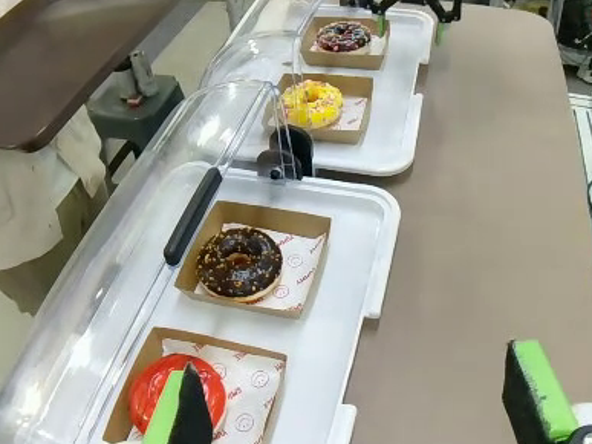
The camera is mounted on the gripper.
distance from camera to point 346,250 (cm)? 62.2 centimeters.
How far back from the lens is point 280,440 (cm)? Close to 48.0 centimeters.
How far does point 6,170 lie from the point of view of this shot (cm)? It's about 66.3 centimeters away.
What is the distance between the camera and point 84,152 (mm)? I'd estimate 809 millimeters.
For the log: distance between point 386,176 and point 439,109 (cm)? It comes to 17.1 centimeters.
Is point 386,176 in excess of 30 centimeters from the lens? Yes.
